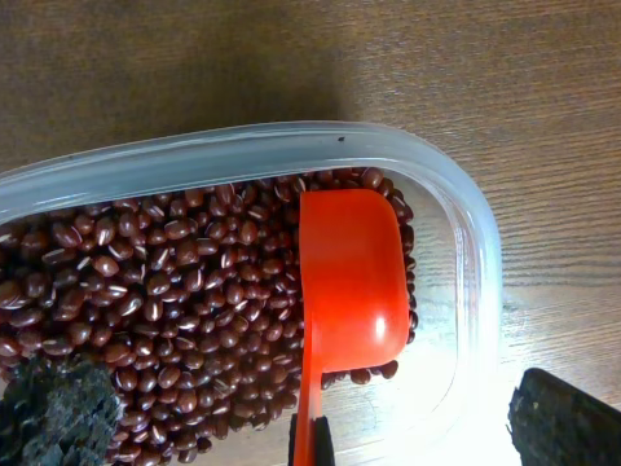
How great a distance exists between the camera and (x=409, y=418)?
9.04 inches

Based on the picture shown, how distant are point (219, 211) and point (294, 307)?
0.042 m

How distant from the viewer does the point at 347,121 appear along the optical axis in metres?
0.174

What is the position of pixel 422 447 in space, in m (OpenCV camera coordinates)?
(0.064, 0.122, 0.238)

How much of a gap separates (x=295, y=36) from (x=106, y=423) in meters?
0.142

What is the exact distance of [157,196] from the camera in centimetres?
12.5

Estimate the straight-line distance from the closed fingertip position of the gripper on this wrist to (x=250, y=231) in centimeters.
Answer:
5.7

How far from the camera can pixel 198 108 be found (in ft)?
0.547

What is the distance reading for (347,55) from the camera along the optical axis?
16.6cm

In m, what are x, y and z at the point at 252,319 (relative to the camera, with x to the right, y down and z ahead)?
(-0.019, 0.029, 0.142)

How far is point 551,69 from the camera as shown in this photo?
0.176 m

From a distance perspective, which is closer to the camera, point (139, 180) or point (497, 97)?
point (139, 180)

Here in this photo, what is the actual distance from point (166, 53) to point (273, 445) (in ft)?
0.646

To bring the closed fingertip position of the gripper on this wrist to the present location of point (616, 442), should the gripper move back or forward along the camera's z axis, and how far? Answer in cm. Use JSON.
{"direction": "back", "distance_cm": 3.2}

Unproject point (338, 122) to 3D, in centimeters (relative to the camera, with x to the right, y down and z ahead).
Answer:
(1.2, -4.6, 17.4)

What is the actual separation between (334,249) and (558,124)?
13.1cm

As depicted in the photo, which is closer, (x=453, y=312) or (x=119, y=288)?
(x=119, y=288)

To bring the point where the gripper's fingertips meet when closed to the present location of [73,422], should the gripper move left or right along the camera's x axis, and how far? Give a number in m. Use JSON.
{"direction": "left", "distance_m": 0.047}

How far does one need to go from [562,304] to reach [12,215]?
0.775ft

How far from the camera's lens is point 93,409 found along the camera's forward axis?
0.087m

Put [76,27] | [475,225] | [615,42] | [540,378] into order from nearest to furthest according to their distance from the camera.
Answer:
[540,378] → [475,225] → [76,27] → [615,42]

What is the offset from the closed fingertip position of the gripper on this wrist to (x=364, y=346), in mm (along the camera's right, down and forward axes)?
(14, -1, 29)

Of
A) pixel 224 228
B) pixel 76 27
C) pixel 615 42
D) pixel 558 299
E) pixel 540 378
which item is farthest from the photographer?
pixel 558 299

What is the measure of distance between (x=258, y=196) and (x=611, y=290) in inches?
7.69

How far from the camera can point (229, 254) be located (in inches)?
5.29

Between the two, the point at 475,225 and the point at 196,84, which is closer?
the point at 475,225

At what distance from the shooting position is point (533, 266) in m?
0.205
